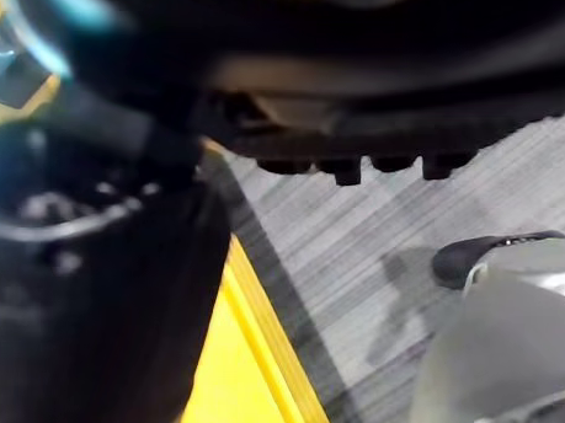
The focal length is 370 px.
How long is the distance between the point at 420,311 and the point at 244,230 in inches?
13.95

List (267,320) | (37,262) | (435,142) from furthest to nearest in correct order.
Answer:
(267,320), (435,142), (37,262)

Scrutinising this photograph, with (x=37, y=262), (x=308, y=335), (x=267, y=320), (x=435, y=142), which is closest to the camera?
(x=37, y=262)

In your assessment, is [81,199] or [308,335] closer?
[81,199]

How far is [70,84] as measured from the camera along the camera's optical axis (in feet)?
0.185

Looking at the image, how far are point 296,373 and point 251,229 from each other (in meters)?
0.309

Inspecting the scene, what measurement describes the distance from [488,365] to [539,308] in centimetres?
4.1

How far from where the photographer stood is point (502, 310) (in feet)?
0.469

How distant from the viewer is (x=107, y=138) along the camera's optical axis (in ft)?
0.176

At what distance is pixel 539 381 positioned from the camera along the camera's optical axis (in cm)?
9.4

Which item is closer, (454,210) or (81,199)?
(81,199)

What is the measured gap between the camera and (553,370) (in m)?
0.095

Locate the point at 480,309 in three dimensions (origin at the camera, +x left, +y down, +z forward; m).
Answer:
(-0.089, 0.044, 0.157)

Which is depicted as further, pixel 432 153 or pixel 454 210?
pixel 454 210

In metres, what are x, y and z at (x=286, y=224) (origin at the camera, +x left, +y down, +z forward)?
(-0.008, 0.025, 0.689)

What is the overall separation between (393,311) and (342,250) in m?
0.132

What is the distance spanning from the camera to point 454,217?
1.830 feet

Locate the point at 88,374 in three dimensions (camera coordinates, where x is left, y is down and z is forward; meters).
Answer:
(0.024, 0.020, 0.049)

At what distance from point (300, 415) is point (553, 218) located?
44.3cm

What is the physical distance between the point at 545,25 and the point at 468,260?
0.524 metres

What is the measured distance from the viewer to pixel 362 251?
61.8 centimetres

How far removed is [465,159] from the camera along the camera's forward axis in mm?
107

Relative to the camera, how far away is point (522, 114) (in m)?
0.057
